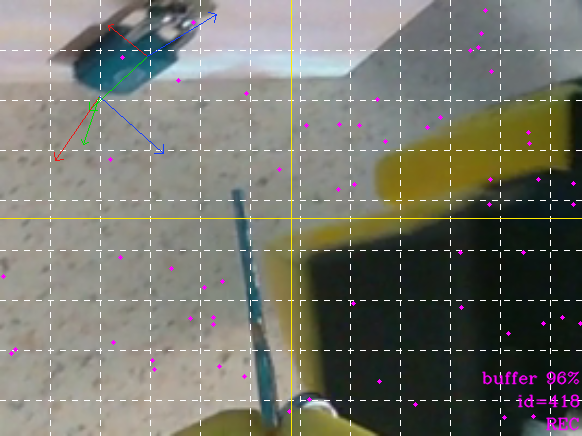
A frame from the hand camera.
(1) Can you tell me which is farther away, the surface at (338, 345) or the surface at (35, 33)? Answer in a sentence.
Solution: The surface at (35, 33) is further away.
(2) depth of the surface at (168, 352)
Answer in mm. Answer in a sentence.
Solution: The depth is 272 mm.
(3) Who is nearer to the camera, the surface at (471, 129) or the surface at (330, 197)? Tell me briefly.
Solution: The surface at (471, 129), it seems.
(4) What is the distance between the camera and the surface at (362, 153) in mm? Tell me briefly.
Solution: Estimated at 355 mm.
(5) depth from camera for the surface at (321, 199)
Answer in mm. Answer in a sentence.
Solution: The surface at (321, 199) sits about 332 mm away.
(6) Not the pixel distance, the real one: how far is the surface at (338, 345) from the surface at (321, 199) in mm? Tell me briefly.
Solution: Estimated: 159 mm.
